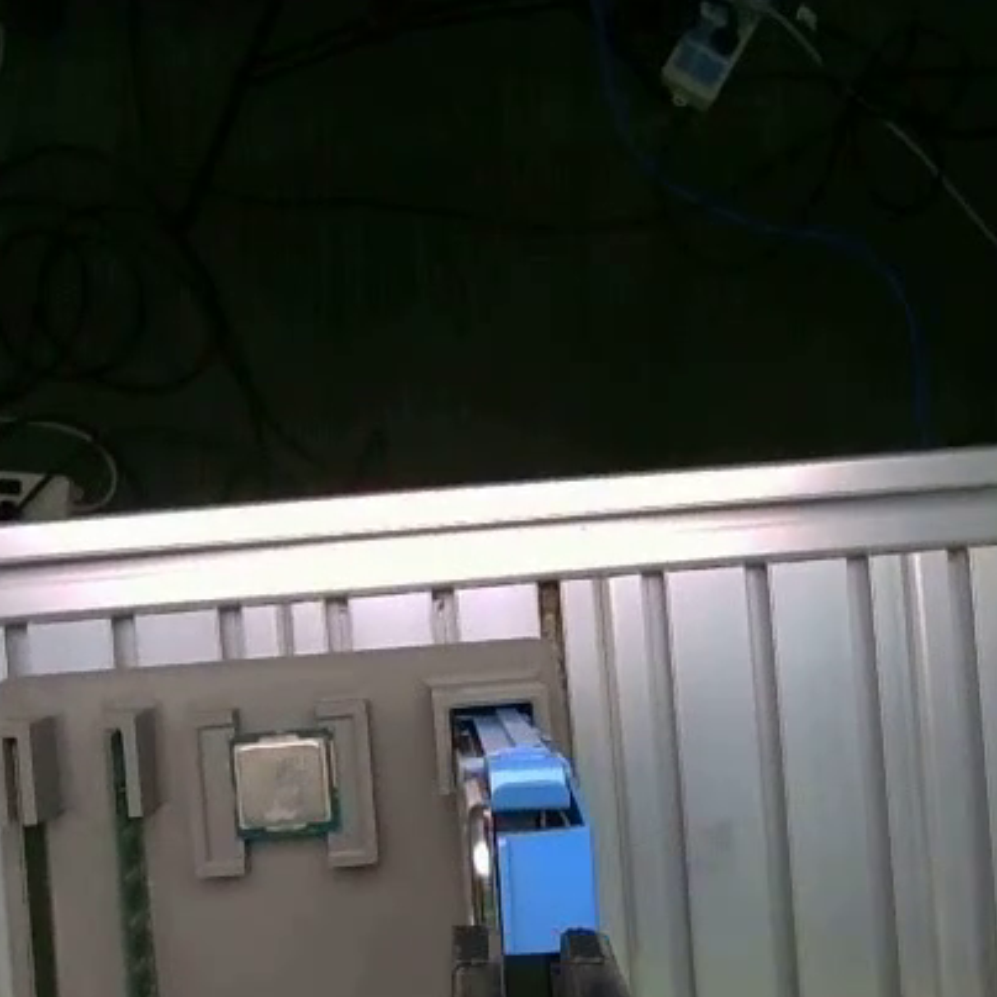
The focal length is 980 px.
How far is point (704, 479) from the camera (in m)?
0.370
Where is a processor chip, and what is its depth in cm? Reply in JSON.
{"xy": [282, 766], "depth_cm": 34.3}
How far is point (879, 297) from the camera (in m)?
1.214
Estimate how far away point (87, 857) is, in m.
0.350
